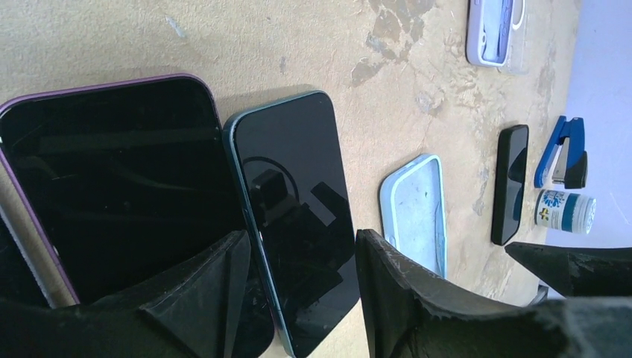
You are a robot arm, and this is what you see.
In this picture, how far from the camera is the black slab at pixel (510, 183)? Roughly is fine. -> 39 centimeters
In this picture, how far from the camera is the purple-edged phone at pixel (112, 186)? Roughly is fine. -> 11 centimeters
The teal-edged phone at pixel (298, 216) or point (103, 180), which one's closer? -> point (103, 180)
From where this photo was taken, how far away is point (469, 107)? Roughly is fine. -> 31 centimeters
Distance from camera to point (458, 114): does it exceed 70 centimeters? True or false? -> false
